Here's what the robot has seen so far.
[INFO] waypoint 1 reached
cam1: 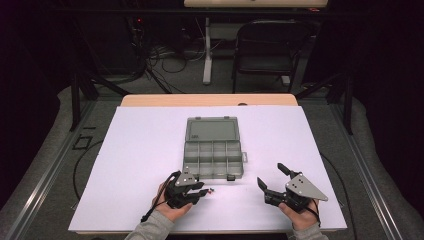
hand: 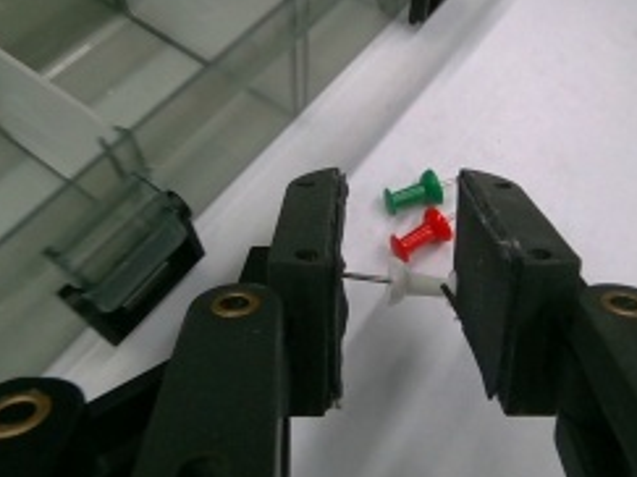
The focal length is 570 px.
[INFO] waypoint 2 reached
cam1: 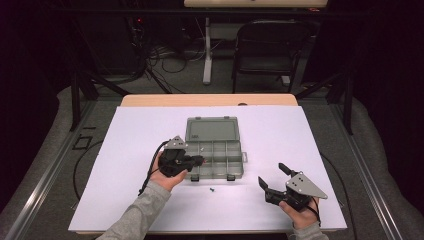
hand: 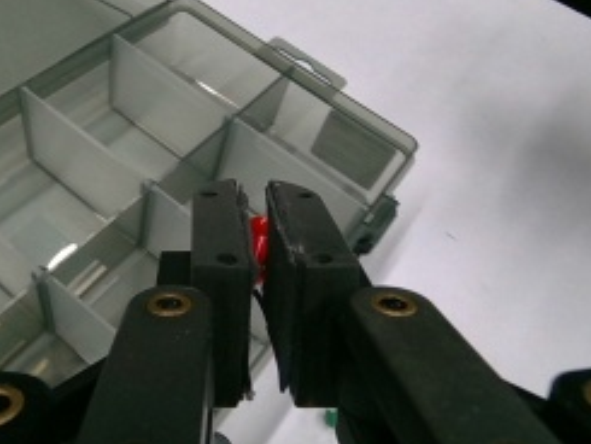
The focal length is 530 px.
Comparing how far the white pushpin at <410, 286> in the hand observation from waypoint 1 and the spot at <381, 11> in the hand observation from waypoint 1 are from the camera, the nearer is the white pushpin at <410, 286> in the hand observation from waypoint 1.
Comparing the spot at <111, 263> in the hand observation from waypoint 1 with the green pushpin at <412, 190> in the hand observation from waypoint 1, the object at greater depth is the green pushpin at <412, 190> in the hand observation from waypoint 1.
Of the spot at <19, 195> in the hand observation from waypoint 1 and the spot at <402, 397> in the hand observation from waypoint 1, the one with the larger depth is the spot at <19, 195> in the hand observation from waypoint 1.
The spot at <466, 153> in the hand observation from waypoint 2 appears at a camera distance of 12.0 inches.
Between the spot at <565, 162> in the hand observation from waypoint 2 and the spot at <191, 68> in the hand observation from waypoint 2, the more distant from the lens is the spot at <565, 162> in the hand observation from waypoint 2.
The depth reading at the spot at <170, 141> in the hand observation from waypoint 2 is 9.3 inches.
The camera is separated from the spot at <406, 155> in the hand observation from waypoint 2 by 9.0 inches.
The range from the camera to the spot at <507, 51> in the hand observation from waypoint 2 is 15.0 inches.
